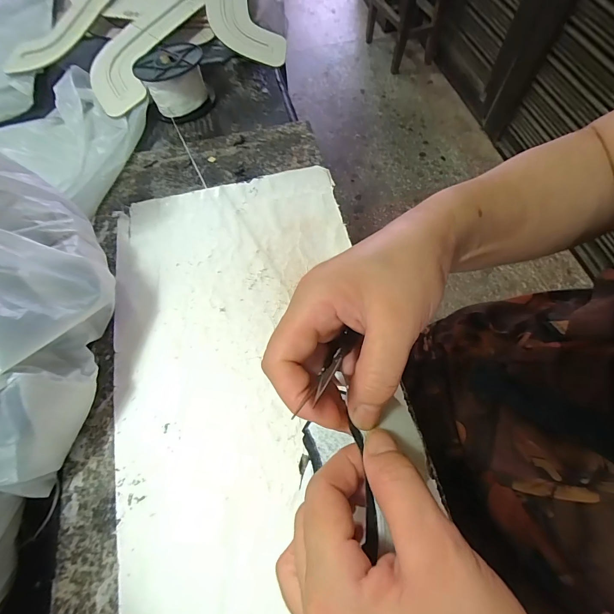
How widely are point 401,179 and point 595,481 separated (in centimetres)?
131.4

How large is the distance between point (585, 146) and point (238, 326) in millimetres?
315

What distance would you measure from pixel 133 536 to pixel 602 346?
1.396 feet

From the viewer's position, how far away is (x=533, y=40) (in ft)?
3.81

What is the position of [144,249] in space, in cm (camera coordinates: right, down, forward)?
(-18.0, -6.3, 37.8)

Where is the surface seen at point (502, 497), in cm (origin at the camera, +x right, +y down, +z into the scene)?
(21.0, 20.4, 36.7)

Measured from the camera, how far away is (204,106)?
1.619 ft

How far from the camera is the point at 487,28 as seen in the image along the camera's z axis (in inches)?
55.42

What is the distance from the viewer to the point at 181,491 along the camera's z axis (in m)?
0.27

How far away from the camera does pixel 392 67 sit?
1.74 metres

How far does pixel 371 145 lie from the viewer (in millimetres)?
1536

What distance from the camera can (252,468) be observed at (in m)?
0.28

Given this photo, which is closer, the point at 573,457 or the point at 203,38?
the point at 573,457

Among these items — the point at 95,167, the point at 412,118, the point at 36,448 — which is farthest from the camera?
the point at 412,118

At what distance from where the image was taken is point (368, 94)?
1.67m

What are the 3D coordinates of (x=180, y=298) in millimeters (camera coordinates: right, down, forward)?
(-130, -9, 352)

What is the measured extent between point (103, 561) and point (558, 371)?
42.4 cm

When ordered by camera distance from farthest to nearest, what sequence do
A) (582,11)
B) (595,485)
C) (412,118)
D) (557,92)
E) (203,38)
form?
(412,118)
(557,92)
(582,11)
(203,38)
(595,485)

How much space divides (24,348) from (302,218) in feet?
0.92

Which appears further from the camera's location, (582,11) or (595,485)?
(582,11)

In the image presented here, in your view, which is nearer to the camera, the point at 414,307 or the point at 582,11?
the point at 414,307

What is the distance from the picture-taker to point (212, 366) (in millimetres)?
318

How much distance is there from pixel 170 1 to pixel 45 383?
60.8 centimetres
